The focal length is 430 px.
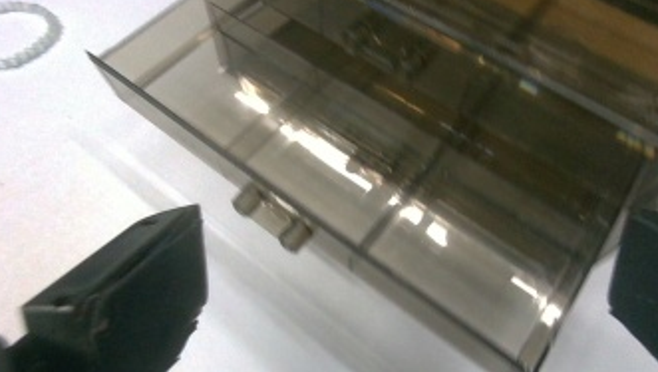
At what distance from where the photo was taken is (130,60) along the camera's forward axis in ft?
0.70

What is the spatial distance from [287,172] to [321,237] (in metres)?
0.08

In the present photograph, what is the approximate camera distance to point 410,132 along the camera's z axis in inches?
7.85

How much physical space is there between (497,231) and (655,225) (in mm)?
130

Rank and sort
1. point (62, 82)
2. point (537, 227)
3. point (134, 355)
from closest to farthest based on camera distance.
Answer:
point (134, 355), point (537, 227), point (62, 82)

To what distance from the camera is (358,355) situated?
19.2cm

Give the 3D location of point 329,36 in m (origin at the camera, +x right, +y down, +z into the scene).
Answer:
(0.001, -0.066, 0.193)

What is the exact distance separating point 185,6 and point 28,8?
15.5 cm

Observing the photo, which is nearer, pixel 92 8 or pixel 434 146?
pixel 434 146

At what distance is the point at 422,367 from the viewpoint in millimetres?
189

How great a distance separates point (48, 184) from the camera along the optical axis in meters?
0.24

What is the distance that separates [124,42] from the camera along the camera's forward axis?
20.8cm

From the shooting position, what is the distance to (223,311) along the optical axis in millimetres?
203

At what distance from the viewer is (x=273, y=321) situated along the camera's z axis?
0.658 feet

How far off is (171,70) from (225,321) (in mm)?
166

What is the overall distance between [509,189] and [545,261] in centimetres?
4.4

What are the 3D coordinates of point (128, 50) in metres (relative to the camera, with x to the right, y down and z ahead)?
(-0.093, -0.063, 0.210)

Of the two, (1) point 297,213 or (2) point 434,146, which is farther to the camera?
(2) point 434,146

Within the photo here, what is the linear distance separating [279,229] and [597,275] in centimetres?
16.5

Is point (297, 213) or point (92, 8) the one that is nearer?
point (297, 213)

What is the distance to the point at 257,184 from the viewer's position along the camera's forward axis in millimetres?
173

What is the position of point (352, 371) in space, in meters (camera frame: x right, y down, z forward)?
(0.011, 0.082, 0.189)

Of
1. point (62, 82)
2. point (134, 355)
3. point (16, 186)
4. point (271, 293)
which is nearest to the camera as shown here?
point (134, 355)
